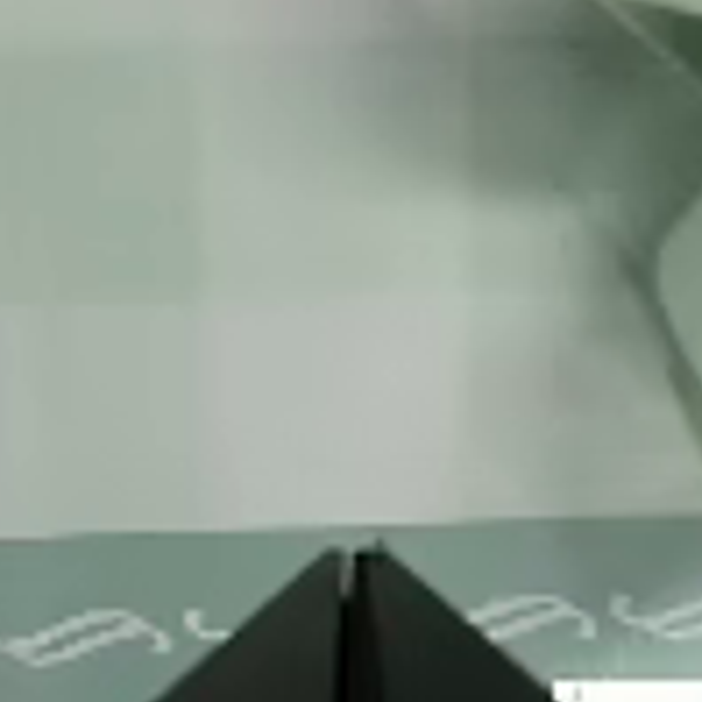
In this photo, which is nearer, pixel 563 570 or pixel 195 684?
pixel 195 684

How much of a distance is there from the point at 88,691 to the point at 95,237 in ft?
0.272

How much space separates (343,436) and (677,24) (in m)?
0.084

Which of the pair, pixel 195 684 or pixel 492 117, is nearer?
pixel 195 684

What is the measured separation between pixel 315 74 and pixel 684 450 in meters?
0.087

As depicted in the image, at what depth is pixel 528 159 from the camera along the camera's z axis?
250mm

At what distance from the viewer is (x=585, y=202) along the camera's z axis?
0.253 m

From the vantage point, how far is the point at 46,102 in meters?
0.242

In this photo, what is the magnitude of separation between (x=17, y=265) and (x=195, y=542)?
0.184 feet

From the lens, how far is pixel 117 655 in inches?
11.00

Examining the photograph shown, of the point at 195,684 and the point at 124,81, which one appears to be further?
the point at 124,81

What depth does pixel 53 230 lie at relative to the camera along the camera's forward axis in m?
0.248

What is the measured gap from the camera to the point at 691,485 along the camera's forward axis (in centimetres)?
27.1

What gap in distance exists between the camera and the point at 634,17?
0.788 ft

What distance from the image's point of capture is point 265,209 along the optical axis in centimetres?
24.9

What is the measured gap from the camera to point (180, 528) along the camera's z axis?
0.270 meters

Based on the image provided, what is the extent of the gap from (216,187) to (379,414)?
4.7 cm

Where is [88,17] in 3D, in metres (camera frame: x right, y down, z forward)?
(-0.039, -0.049, 0.237)

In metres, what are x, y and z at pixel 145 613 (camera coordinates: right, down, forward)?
(-0.035, 0.044, 0.276)

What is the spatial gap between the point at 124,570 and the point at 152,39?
0.090 meters

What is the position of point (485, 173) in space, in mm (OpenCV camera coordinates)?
(21, -27, 250)
